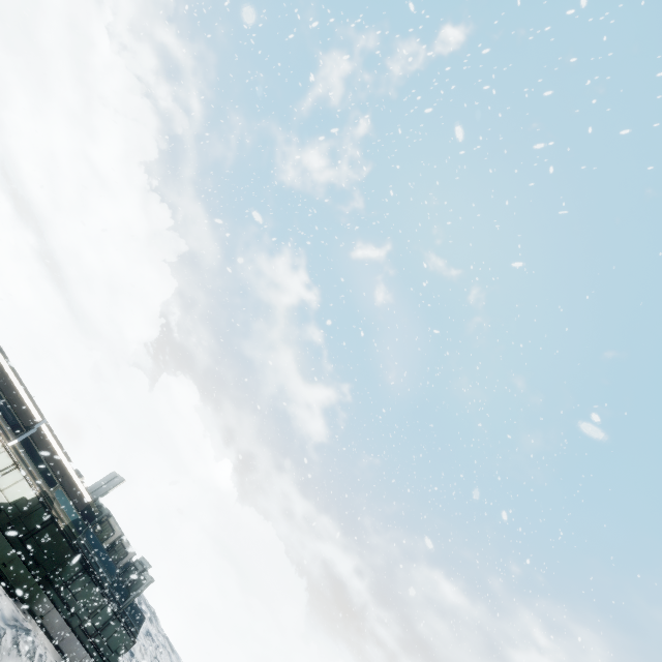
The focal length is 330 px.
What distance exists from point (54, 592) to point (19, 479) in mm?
6508

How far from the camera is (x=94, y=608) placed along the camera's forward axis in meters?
19.0

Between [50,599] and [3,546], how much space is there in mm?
3928

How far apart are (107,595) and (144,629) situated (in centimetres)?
2575

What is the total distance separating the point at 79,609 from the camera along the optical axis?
18.6 m

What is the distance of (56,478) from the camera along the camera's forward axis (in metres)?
19.4

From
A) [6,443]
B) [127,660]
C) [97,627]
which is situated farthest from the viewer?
[127,660]

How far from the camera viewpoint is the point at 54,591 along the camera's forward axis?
58.8ft

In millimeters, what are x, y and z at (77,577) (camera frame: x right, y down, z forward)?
(-14301, 13893, 18641)

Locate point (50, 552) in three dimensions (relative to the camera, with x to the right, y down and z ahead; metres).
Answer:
(-15.25, 12.04, 17.97)

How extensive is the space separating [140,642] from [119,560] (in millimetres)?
20088

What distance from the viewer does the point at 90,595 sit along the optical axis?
62.3ft

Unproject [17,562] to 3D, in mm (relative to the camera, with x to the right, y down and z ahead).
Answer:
(-16168, 11906, 17047)

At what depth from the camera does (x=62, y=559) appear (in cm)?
1830

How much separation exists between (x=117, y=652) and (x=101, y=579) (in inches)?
187

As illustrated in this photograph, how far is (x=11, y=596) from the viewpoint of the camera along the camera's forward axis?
16.8m

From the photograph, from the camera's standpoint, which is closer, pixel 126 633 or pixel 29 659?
pixel 29 659

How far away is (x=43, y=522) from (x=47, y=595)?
12.4 ft

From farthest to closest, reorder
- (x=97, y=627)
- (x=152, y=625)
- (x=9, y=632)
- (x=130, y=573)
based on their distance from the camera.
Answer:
1. (x=152, y=625)
2. (x=130, y=573)
3. (x=97, y=627)
4. (x=9, y=632)

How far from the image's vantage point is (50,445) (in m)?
20.5

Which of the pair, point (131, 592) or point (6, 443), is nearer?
point (6, 443)

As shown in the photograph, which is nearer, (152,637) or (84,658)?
(84,658)

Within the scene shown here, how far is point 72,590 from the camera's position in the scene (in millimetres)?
18469
